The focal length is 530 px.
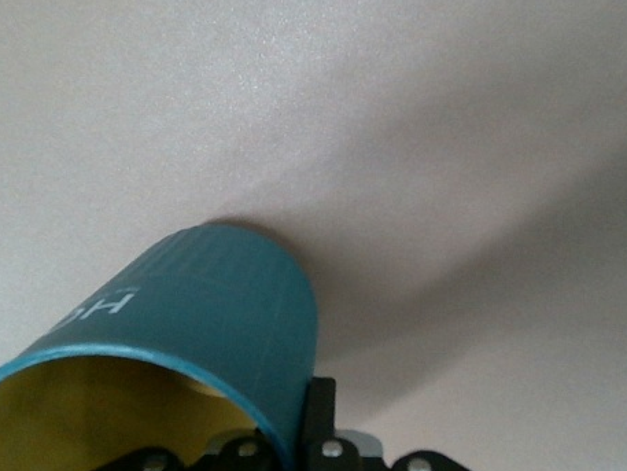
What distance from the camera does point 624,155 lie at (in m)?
0.18

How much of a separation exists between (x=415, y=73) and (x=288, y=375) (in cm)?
11.2

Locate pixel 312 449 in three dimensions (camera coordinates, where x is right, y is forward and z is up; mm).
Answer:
(0, 119, -47)

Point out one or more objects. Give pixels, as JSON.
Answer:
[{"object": "cup", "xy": [159, 365]}]

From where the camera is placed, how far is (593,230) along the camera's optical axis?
0.19m

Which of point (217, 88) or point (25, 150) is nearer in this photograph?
point (217, 88)

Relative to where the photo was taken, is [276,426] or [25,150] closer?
[276,426]

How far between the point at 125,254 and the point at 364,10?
0.14m

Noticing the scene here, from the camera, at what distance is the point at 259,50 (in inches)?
7.60

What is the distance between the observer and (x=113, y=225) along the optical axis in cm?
22.4

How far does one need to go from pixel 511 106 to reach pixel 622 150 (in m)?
0.04

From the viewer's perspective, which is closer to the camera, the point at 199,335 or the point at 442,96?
the point at 199,335

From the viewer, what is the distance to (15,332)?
0.816ft

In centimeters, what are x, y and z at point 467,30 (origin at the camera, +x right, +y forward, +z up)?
(5.3, 17.7, 7.0)

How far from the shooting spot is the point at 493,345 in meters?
0.21

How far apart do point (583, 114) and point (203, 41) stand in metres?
0.14

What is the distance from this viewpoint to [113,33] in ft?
0.66

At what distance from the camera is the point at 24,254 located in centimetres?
23.6
